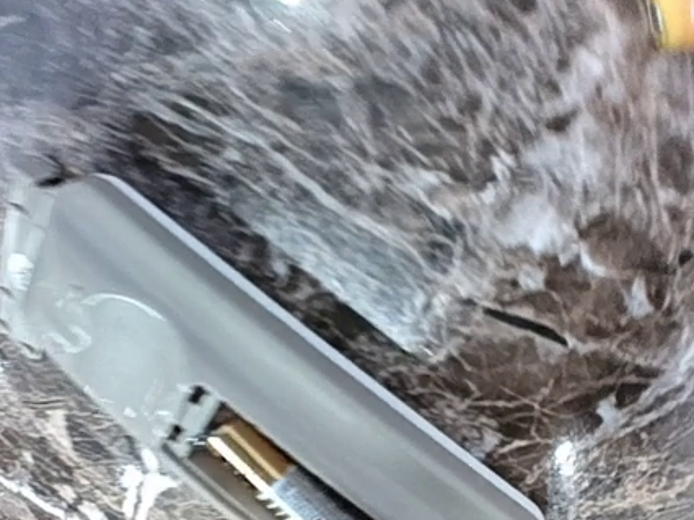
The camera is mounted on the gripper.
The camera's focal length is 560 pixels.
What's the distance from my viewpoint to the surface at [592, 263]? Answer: 9.3 centimetres
